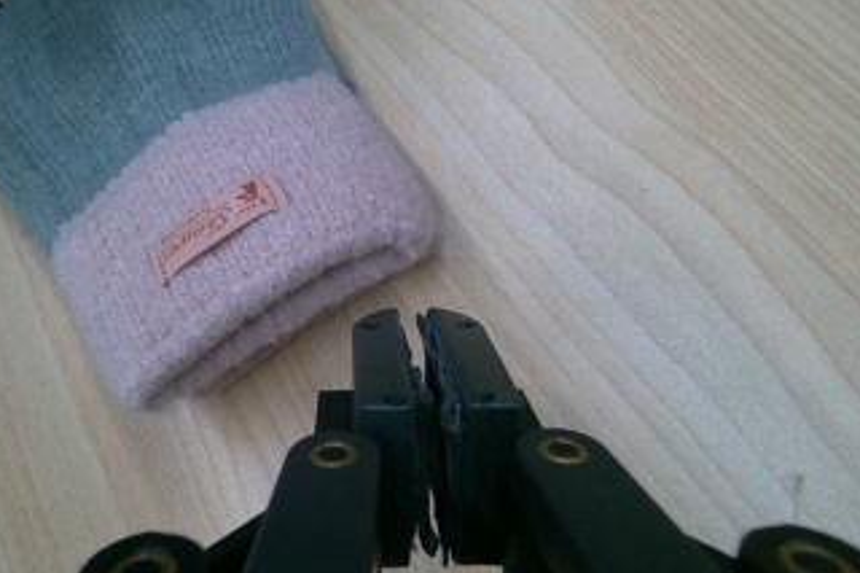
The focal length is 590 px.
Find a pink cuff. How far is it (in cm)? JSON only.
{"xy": [178, 334], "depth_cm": 12.0}
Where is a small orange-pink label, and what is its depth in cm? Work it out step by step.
Position in the image: (256, 197)
Edges: (154, 266), (279, 182)
Apparent size = √((279 − 154)² + (266 − 182)²) = 151 px
Actual size ≈ 3.2 cm
Distance from the camera = focal length × actual size / apparent size = 590 × 3.2 / 151 = 12.5 cm
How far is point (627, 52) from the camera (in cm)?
16.3
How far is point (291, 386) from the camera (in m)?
0.15
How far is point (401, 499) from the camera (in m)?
0.08
